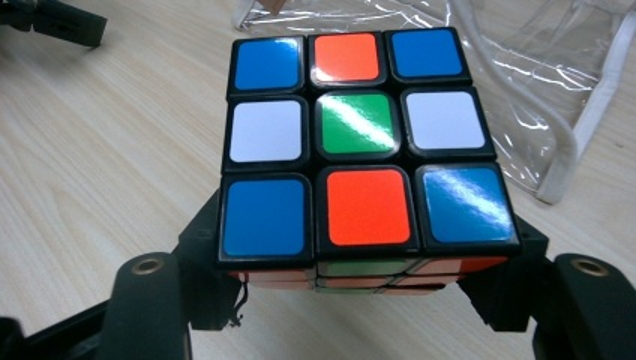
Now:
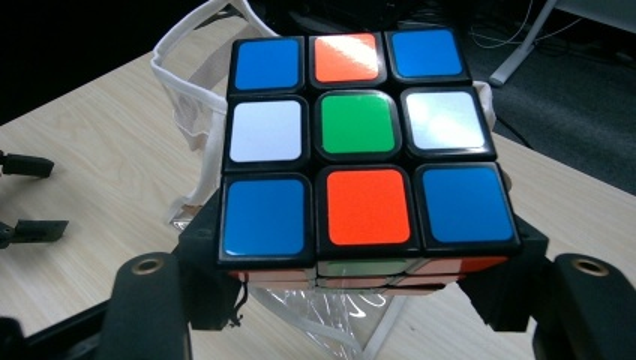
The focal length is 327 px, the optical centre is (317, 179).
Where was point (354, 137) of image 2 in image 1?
moved
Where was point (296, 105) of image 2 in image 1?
moved
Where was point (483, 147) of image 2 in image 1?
moved
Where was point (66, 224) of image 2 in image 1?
[104, 22]
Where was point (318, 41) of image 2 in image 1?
moved
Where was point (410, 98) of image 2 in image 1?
moved
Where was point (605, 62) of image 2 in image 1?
out of view
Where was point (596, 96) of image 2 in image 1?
out of view
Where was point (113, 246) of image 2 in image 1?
[166, 54]
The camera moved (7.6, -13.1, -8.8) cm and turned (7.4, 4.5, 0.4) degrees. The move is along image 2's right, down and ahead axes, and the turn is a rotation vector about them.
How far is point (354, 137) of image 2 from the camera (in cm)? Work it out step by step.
In image 1: it moved, so can't triangulate
Depth ≈ 7.3 cm
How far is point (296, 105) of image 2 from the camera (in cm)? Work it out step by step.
In image 1: it moved, so can't triangulate
Depth ≈ 7.7 cm
